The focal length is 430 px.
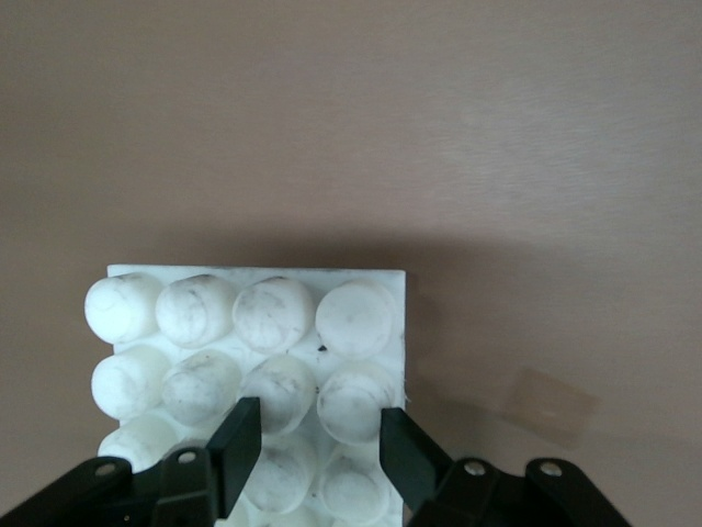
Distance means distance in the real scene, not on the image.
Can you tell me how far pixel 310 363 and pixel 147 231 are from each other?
0.309 ft

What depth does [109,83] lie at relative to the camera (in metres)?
0.179

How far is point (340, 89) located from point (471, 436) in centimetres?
14.2

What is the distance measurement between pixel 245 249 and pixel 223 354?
1.69 inches

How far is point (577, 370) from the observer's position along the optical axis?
152 mm

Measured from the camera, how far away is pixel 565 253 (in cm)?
14.9

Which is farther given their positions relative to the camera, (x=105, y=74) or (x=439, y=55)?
(x=105, y=74)

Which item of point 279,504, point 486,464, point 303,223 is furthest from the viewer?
point 303,223

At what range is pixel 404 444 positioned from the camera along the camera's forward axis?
122 millimetres

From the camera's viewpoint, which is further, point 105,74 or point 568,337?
point 105,74

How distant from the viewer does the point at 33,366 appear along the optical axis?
20.5 cm

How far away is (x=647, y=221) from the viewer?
0.142m

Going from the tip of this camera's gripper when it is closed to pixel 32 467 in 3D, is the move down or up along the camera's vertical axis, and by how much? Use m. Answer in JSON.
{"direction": "down", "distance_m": 0.042}

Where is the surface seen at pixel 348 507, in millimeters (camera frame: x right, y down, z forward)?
(-2, 83, 144)

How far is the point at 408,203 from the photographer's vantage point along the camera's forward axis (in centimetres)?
15.9

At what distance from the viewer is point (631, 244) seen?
0.473 ft

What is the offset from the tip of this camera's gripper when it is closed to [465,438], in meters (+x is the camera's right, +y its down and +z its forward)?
(0.054, 0.008, 0.001)

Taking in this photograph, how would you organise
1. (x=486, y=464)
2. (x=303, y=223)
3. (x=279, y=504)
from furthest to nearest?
(x=303, y=223) > (x=279, y=504) > (x=486, y=464)

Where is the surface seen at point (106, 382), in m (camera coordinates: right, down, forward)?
(-0.089, 0.043, 0.152)

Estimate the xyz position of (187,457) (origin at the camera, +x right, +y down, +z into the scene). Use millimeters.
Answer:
(-45, 51, 113)

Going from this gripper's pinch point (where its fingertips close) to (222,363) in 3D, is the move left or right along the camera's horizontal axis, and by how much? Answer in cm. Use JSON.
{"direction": "left", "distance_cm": 3.7}

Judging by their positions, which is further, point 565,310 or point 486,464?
point 565,310

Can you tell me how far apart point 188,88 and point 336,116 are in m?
0.064

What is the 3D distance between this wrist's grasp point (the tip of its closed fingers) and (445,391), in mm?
48

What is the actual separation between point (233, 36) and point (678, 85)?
158 millimetres

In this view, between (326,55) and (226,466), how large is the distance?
0.471ft

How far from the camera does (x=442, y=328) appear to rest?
6.35 inches
